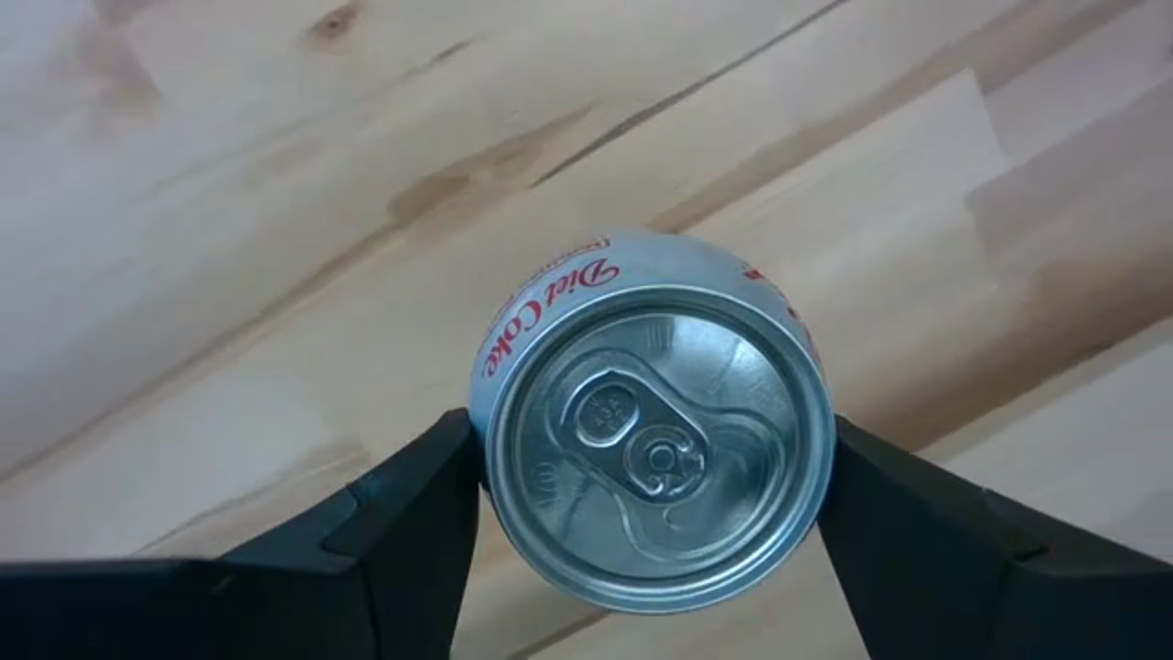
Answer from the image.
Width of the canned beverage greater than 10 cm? no
